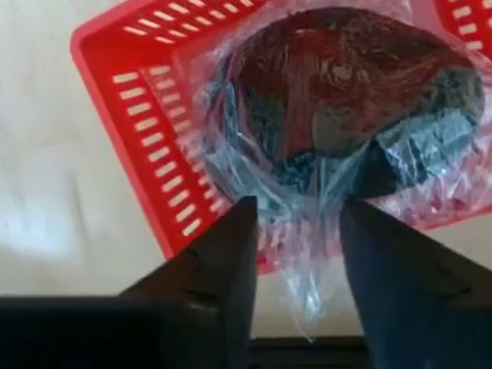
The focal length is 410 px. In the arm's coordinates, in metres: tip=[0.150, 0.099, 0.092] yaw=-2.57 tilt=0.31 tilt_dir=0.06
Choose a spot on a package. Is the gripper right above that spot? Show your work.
Package: pixel (353, 107)
Going straight down, the gripper lands at: (306, 196)
Error right in the image ≈ 0.013 m
Error up in the image ≈ 0.025 m
Image right, in the arm's axes = (cos(yaw), sin(yaw)) = (cos(-2.57), sin(-2.57)) = (-0.841, -0.541)
Image up, in the arm's axes = (-sin(yaw), cos(yaw)) = (0.541, -0.841)
Move = error right * image right + error up * image up = 0.013 * (-0.841, -0.541) + 0.025 * (0.541, -0.841) = (0.003, -0.028) m
Goal = tip + move = (0.150, 0.099) + (0.003, -0.028) = (0.153, 0.071) m
Distance to move = sqrt(0.003^2 + (-0.028)^2) = 0.028 m
Lined up (within 0.02 m)? 0.028 >= 0.02, so no
